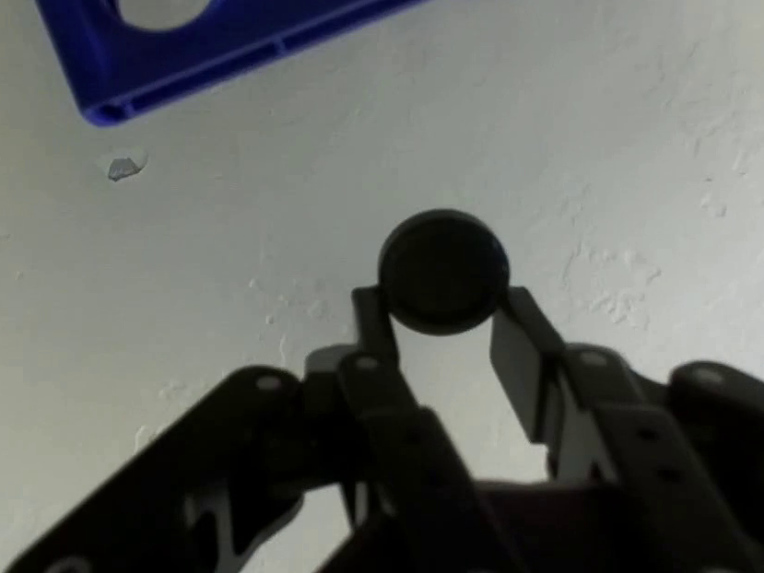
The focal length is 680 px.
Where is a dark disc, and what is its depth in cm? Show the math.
Position in the image: (443, 264)
Endpoints: (378, 272), (509, 272)
Apparent size = 509 − 378 = 131 px
Real size ≈ 3.2 cm
Depth = focal length × real size / apparent size = 680 × 3.2 / 131 = 16.6 cm
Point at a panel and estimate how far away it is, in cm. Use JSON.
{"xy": [253, 2], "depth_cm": 13.7}
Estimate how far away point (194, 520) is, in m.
0.093
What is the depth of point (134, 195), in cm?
28.9
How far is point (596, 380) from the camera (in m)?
0.120
